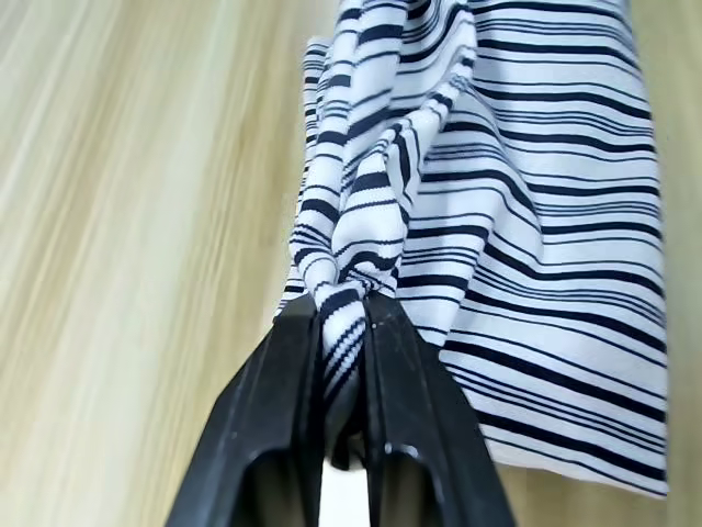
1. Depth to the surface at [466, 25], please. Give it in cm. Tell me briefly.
Close to 13.9cm.
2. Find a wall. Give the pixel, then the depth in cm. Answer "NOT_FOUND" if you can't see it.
NOT_FOUND
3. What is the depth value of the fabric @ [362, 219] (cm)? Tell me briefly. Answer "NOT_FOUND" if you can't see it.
Estimated at 9.6cm.
